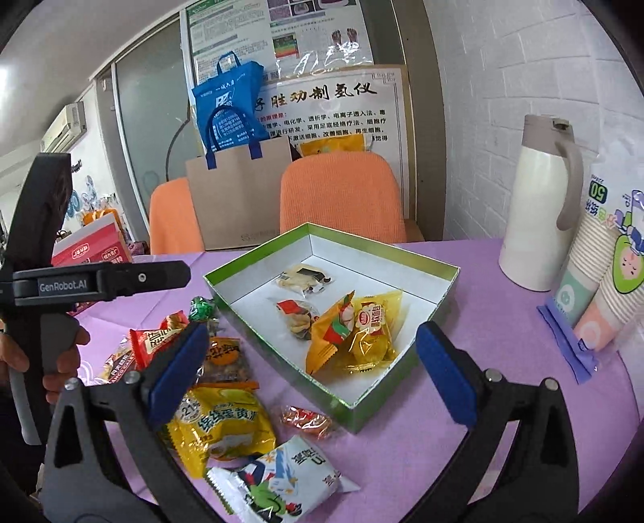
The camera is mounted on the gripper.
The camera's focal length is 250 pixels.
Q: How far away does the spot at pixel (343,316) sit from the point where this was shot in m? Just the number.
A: 0.243
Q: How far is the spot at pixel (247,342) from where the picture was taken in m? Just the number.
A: 0.295
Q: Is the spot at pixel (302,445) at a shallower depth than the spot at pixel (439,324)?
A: yes
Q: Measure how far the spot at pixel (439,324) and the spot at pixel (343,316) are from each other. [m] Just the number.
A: 0.120
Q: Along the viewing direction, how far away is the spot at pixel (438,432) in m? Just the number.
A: 0.157
